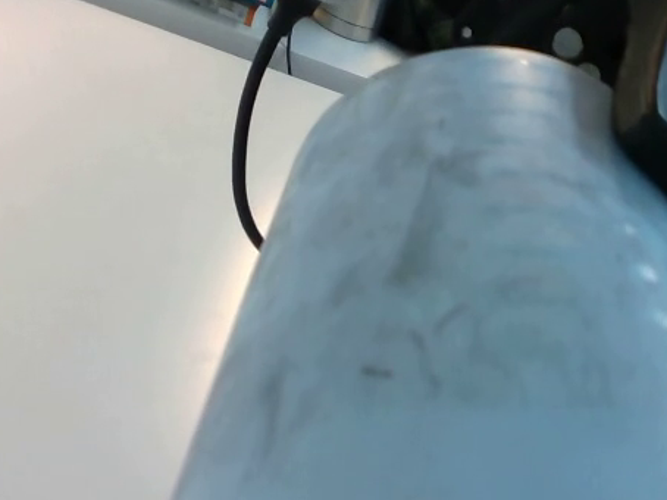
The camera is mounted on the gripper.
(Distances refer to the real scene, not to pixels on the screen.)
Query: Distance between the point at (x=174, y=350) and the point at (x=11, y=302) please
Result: 9.0 centimetres
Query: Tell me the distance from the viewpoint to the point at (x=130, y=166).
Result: 65.5 centimetres
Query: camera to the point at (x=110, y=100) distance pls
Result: 73.1 centimetres
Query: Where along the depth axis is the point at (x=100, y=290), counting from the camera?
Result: 52.8 centimetres
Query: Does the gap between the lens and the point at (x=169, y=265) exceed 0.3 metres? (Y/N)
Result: Y
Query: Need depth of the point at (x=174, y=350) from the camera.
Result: 51.0 centimetres
